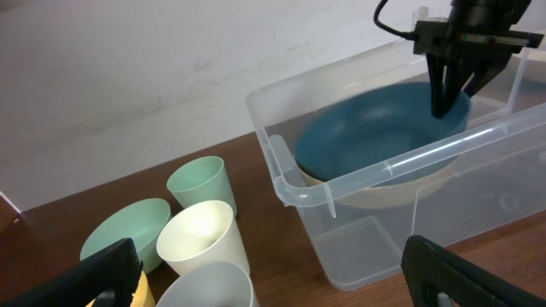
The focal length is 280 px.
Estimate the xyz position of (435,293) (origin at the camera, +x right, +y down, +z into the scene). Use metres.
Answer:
(0.048, 0.042, 0.082)

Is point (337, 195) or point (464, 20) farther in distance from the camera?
point (464, 20)

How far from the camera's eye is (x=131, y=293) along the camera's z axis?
3.56 inches

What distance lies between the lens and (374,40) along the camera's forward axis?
58.7cm

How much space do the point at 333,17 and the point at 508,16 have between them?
34.6 centimetres

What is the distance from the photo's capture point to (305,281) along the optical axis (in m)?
0.277

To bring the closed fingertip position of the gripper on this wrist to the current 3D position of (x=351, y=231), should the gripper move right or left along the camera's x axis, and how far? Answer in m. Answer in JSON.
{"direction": "right", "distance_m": 0.062}

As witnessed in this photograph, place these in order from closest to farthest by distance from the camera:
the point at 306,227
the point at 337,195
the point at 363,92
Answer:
the point at 337,195, the point at 306,227, the point at 363,92

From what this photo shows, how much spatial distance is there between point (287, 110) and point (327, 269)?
245 mm

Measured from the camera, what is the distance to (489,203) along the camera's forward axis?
241mm

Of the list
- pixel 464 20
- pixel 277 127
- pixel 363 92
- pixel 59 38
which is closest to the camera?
pixel 464 20

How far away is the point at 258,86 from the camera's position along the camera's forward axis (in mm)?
592

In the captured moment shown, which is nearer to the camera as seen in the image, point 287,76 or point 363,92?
point 363,92

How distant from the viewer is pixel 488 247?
251 millimetres

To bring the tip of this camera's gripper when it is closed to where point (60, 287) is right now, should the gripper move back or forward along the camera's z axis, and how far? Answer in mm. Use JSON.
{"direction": "back", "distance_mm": 33}

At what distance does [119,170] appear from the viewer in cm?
62.4

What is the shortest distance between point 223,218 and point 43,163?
0.543m

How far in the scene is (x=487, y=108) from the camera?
1.404 feet

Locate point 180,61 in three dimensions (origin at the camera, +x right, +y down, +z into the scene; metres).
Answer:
(-0.187, -0.185, 0.551)

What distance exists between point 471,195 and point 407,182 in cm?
7.3

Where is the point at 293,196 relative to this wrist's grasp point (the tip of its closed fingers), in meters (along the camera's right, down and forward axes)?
(0.014, -0.005, 0.091)

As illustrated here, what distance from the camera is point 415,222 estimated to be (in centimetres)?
23.0

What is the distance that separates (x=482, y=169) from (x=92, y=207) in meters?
0.627

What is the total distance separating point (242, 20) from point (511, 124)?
0.478 metres

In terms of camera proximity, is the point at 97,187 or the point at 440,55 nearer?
the point at 440,55

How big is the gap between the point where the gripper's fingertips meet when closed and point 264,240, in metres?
0.256

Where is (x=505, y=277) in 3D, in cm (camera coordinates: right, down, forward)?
(19.1, 10.2, 22.6)
